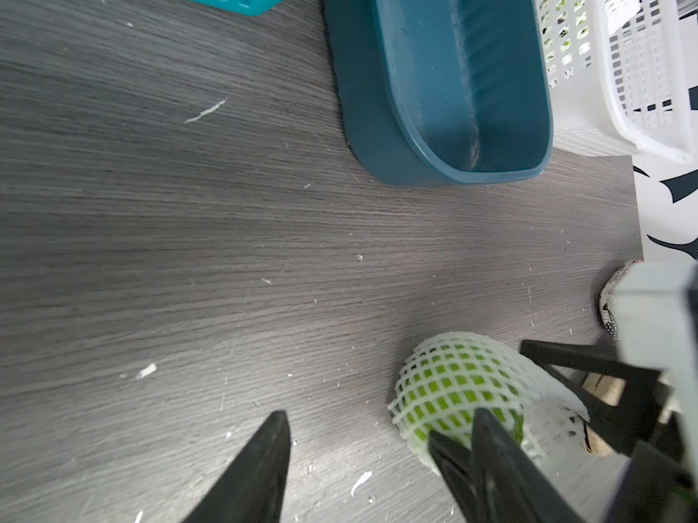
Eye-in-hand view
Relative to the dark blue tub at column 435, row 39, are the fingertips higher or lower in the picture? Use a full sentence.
In the picture, the fingertips appear lower than the dark blue tub at column 435, row 39.
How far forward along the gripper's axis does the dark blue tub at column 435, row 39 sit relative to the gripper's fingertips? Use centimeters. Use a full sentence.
For the fingertips to be even with the dark blue tub at column 435, row 39, the arm must advance 25.2 cm.
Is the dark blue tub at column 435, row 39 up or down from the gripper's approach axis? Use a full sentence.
For pointing at the dark blue tub at column 435, row 39, the required vertical shift in the gripper's own frame is up.
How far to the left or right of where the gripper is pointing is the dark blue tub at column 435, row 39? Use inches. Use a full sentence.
The sideways correction needed to align the end effector with the dark blue tub at column 435, row 39 is 2.0 in to the right.
